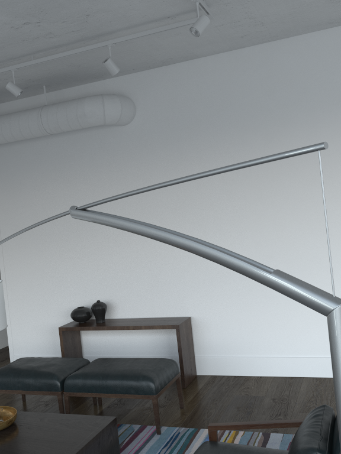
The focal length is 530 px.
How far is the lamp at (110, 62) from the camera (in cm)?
436.0
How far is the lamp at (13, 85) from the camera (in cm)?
475.1
